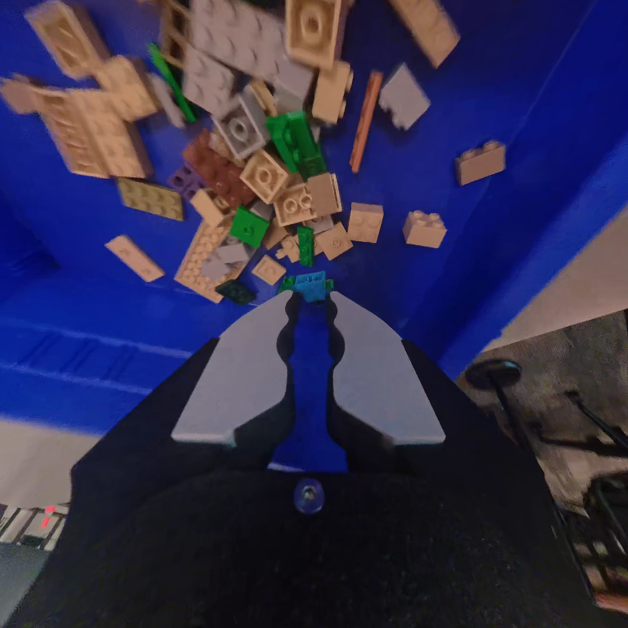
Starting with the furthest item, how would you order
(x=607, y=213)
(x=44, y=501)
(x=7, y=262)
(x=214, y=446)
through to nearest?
(x=44, y=501)
(x=7, y=262)
(x=607, y=213)
(x=214, y=446)

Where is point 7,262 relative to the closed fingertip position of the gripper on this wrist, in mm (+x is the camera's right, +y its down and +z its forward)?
(-185, -22, 17)

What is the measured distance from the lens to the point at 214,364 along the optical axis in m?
0.08

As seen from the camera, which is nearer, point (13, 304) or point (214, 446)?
point (214, 446)

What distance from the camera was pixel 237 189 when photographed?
12.5 cm

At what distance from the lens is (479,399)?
148.0 centimetres

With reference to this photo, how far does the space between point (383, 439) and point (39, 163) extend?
0.686 ft

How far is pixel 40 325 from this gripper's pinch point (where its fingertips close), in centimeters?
16.7

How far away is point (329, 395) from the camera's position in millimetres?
75

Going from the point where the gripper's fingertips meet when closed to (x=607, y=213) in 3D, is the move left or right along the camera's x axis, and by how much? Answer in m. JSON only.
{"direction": "right", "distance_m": 0.093}

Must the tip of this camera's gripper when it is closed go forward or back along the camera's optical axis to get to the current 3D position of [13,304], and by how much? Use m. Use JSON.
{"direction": "forward", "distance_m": 0.022}

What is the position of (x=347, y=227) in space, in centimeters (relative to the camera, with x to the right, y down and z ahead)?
(1.7, -4.5, 13.5)

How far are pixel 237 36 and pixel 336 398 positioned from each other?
12.5 centimetres

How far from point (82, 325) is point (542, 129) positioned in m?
0.25

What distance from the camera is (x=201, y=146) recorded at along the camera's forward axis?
0.11 m

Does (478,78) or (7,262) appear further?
(7,262)

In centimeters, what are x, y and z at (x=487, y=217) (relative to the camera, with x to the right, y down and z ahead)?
(8.0, -4.4, 12.1)

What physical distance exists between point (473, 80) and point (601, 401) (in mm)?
1995

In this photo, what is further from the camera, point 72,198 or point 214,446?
point 72,198

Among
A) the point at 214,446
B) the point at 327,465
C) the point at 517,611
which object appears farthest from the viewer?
the point at 327,465

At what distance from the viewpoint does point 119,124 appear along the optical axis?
0.12 m

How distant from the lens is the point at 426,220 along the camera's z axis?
0.13 m

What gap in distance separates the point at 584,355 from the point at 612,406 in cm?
51.9

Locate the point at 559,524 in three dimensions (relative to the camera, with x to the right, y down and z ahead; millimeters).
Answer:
(704, 603, 755)

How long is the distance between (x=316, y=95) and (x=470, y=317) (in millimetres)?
113

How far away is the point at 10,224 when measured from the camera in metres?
0.16

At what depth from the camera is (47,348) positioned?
15.3 cm
